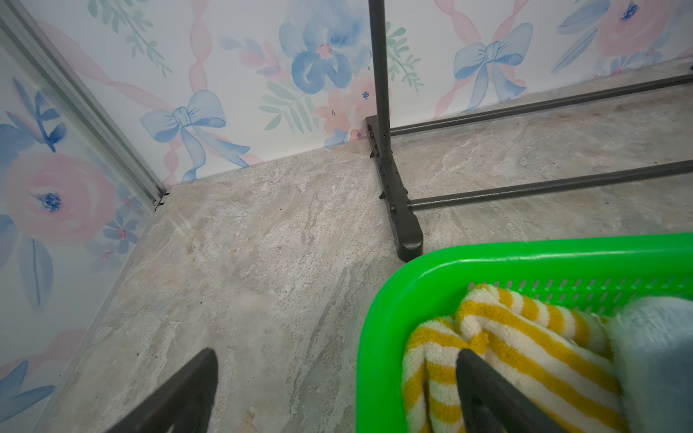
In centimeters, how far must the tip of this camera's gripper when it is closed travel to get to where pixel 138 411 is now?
6.3

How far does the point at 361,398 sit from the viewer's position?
0.358ft

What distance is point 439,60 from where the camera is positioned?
438mm

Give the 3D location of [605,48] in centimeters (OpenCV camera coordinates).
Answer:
(50.8, -31.1, 46.7)

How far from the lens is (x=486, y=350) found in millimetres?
124

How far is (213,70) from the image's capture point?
39.2 cm

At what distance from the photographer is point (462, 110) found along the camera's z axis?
499 millimetres

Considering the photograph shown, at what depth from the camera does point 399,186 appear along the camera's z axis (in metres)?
0.315

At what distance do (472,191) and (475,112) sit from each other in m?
0.263

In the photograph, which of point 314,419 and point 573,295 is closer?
point 573,295

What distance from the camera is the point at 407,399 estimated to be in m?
0.125

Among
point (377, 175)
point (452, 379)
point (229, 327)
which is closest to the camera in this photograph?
point (452, 379)

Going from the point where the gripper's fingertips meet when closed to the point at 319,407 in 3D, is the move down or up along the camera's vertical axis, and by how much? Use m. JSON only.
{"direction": "down", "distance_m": 0.086}

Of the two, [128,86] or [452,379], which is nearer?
[452,379]

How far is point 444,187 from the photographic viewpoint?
0.332 m

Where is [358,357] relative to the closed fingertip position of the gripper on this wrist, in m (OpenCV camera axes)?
(0.008, 0.013, 0.025)

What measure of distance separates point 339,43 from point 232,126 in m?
0.231

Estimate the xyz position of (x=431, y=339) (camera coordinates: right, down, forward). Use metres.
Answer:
(0.047, 0.059, 0.128)

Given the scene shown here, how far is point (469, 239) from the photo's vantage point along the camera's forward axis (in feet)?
0.880

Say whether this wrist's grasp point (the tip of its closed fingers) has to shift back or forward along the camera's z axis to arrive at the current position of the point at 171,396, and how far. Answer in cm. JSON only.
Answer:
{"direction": "back", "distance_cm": 2.6}

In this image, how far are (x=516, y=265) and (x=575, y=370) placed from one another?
52 millimetres

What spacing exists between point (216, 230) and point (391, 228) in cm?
25.1

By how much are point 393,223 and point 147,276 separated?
32.4 cm

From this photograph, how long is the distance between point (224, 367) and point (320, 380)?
93mm

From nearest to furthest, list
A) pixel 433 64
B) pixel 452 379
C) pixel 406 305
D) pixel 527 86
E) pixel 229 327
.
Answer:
pixel 452 379 < pixel 406 305 < pixel 229 327 < pixel 433 64 < pixel 527 86

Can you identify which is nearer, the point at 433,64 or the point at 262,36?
the point at 262,36

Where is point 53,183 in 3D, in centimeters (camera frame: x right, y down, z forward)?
(-39.9, -4.9, 33.6)
